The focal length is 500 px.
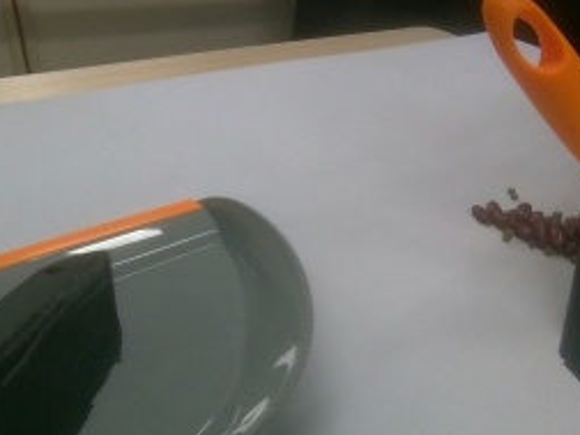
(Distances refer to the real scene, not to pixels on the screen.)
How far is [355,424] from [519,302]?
112 millimetres

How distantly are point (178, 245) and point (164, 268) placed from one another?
1.7cm

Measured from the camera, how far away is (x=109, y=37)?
57.05 inches

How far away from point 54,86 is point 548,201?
392mm

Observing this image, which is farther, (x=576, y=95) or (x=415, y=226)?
(x=415, y=226)

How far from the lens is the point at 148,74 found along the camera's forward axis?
0.46 meters

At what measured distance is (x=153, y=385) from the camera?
0.582ft

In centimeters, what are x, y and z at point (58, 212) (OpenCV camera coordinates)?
(-11.8, -0.2, 25.4)

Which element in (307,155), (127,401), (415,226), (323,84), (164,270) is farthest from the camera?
(323,84)

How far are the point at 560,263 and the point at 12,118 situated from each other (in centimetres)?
34.5

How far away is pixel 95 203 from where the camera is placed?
0.864ft

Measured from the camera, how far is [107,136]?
32.2 cm

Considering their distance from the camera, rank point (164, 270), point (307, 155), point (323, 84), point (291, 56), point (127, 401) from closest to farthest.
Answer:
point (127, 401) < point (164, 270) < point (307, 155) < point (323, 84) < point (291, 56)

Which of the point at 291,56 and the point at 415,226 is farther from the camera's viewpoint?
the point at 291,56

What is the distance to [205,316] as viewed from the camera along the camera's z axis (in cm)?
20.8

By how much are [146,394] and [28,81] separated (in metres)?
0.35

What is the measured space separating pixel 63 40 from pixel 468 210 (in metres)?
1.38

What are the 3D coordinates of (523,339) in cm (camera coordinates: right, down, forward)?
(10.4, 5.4, 21.9)

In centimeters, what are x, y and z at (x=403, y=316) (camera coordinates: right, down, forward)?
(5.1, 4.5, 22.3)

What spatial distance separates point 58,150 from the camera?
0.30m

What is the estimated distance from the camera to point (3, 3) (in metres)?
1.24

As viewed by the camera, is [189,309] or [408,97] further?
[408,97]

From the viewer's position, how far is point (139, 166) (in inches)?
11.73
